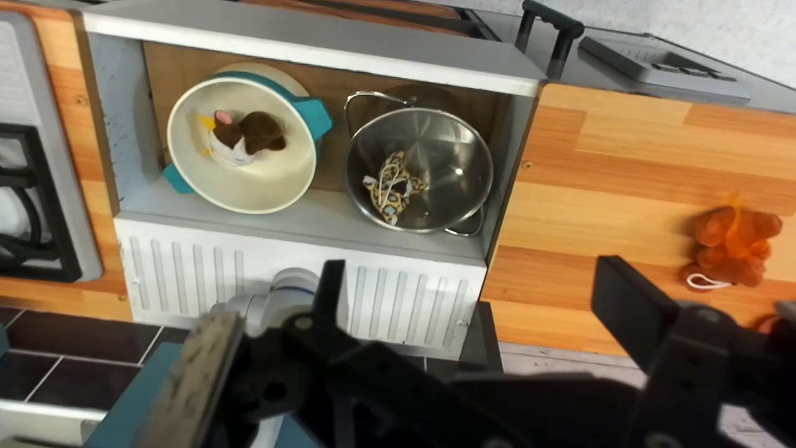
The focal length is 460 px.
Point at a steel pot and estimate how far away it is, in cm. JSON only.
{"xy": [454, 162], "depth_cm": 39.0}
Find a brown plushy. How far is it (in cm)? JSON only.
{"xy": [258, 132], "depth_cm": 39.1}
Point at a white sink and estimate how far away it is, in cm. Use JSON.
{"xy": [311, 53], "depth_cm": 31.3}
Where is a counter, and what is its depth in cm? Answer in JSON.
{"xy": [609, 168], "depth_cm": 32.6}
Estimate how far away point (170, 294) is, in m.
0.415
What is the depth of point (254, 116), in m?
0.393
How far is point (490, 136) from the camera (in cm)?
38.5
